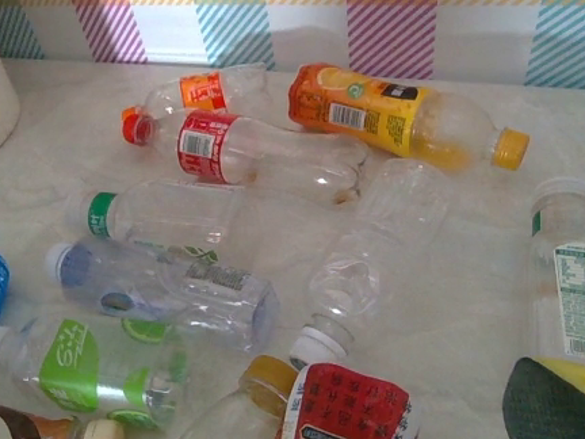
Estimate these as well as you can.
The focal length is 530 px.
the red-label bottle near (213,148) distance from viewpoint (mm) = 447
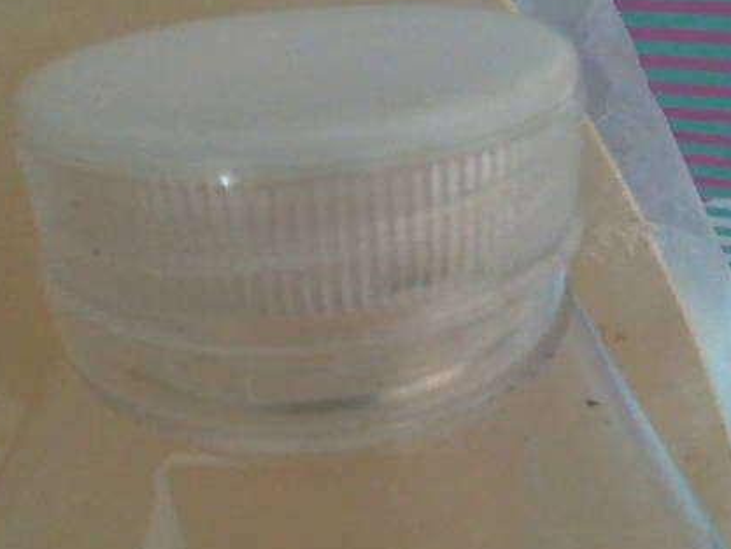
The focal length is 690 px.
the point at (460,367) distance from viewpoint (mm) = 186
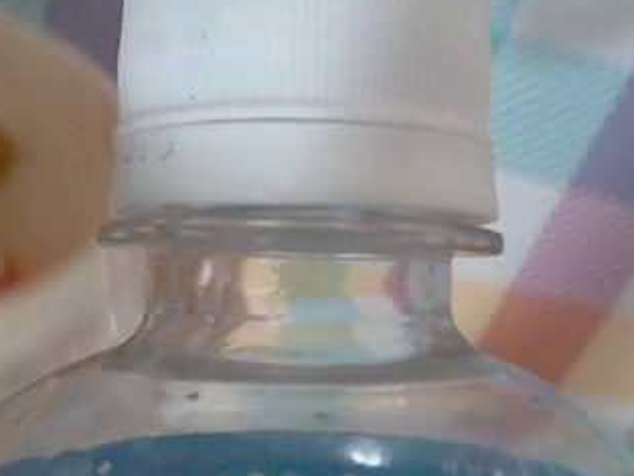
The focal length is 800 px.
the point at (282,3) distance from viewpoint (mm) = 83
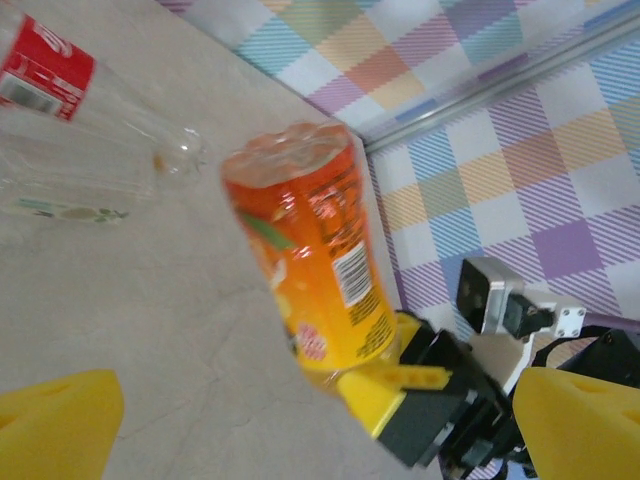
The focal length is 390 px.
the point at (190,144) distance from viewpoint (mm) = 418
